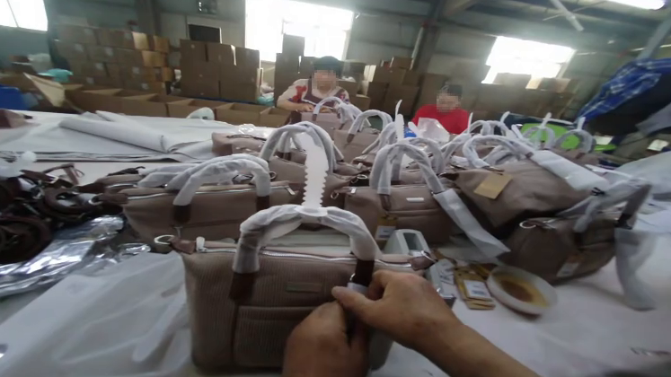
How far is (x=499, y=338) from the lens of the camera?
0.483 m

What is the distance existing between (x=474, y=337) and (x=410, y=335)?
0.055m

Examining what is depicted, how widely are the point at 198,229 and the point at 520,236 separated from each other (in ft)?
2.144

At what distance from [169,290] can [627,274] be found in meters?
0.892

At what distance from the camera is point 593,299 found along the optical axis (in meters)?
0.580

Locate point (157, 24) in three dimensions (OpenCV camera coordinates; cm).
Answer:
(-358.9, -443.6, 538.4)

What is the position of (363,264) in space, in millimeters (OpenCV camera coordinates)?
(34, 117, 335)

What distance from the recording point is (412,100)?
5871 mm

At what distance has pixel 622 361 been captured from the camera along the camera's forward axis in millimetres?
465

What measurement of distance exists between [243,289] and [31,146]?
1.172 m

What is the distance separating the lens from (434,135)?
5.127 feet

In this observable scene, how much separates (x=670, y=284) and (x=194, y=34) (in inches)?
292.22

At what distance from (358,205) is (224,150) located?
614 millimetres

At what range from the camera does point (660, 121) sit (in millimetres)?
1354

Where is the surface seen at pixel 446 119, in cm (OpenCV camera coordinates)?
(87.6, -73.2, 214.2)

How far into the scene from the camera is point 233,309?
1.114 ft

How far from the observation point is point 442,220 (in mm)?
673

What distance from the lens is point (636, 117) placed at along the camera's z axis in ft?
5.340
